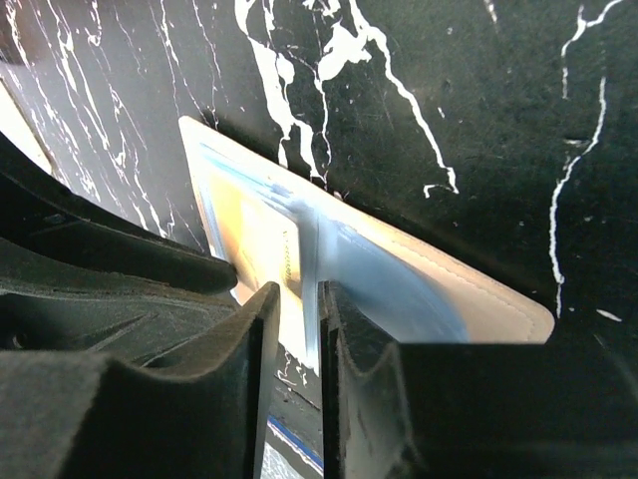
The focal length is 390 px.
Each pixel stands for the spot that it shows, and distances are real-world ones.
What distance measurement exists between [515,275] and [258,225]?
0.319ft

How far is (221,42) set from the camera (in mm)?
135

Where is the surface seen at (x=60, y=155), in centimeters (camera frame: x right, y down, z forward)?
(-27.2, -9.2, 40.7)

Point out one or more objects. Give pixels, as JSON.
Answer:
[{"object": "raised blue sleeve", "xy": [313, 289]}]

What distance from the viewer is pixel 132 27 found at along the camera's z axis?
0.175 meters

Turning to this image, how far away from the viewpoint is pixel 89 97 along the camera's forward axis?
0.258 metres

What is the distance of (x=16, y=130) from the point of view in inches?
19.29

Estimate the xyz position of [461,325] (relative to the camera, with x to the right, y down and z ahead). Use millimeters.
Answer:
(40, 23, 111)

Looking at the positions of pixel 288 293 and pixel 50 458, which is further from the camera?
pixel 288 293

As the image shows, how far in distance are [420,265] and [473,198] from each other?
2.5 cm

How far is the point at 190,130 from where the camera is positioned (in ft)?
0.570

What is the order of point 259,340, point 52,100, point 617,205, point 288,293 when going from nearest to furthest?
point 617,205, point 259,340, point 288,293, point 52,100

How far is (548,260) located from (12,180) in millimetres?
175

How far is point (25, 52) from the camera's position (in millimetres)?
317

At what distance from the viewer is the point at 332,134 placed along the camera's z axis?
119 mm

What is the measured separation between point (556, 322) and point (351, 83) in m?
0.080

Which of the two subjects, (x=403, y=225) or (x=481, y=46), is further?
(x=403, y=225)

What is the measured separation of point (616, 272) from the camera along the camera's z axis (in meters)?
0.080
